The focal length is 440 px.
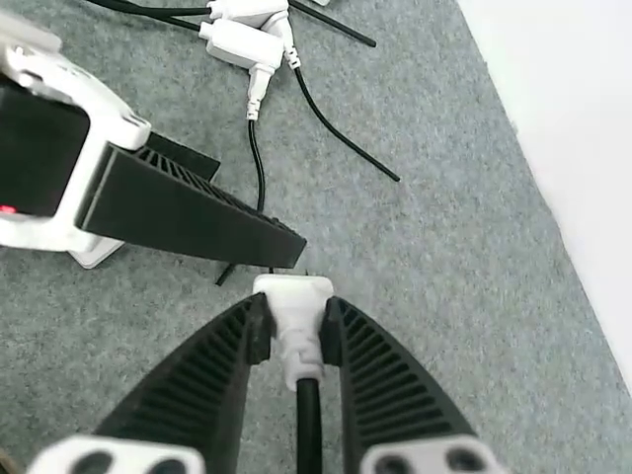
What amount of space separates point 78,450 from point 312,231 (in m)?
0.28

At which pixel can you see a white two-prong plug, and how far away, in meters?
[296,346], 0.120 meters

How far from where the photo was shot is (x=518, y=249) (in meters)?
0.46

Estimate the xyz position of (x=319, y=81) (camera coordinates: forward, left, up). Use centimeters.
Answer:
(36.4, 0.5, 12.7)

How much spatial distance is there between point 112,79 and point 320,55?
6.39 inches

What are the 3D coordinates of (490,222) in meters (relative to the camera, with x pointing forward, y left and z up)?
(0.445, -0.164, 0.015)

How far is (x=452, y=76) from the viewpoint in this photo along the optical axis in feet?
1.45

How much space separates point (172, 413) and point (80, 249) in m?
0.06

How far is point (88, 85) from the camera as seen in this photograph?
0.367ft

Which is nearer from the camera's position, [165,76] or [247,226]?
[247,226]

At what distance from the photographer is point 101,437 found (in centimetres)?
7.5

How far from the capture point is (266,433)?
1.022 feet

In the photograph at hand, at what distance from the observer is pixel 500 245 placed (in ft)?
1.47

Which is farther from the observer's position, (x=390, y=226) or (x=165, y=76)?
(x=390, y=226)

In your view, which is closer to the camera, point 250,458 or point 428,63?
point 250,458

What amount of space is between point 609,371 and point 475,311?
0.754 feet

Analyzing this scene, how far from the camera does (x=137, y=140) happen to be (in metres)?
0.12

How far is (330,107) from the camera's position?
0.37 metres
